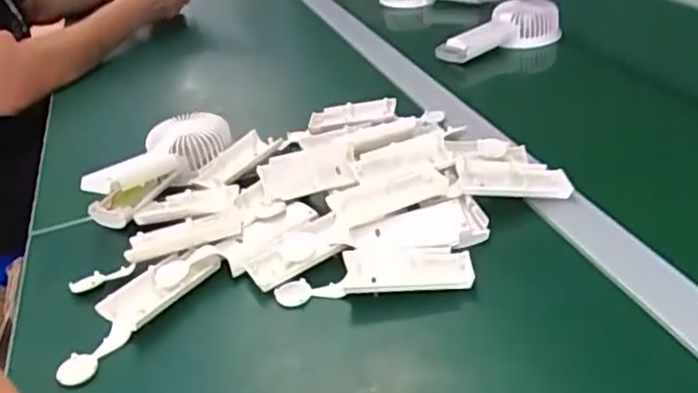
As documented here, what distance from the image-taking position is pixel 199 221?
0.545 m

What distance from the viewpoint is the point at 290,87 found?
1.046 m

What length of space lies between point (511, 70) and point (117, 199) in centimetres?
49.8

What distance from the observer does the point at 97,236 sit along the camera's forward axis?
0.588m

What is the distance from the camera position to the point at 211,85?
3.497 feet

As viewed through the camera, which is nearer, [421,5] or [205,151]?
[205,151]

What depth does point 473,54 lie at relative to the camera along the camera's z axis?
33.08 inches

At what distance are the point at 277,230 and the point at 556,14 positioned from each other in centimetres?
48.6

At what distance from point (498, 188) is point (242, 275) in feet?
0.682

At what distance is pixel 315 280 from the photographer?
1.605 ft

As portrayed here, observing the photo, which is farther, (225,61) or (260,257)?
(225,61)

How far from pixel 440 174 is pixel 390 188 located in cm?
4.2

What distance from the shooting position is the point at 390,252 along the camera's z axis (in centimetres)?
48.8

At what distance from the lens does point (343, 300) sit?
46.9cm

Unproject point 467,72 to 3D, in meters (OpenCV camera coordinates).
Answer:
(0.143, -0.150, 0.821)

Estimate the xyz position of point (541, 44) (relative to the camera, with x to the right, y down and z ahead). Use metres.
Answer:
(0.241, -0.190, 0.850)

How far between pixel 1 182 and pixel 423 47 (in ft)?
2.300

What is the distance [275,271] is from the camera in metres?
0.502

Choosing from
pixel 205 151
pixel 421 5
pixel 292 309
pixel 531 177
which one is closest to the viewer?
pixel 292 309

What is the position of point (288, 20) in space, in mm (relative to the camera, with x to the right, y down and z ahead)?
(-92, -268, 1031)

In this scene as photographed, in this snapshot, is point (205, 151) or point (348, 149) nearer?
point (348, 149)

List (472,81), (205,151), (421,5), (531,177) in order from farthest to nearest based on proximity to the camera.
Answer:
(421,5)
(472,81)
(205,151)
(531,177)

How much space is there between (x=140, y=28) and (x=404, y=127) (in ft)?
2.375
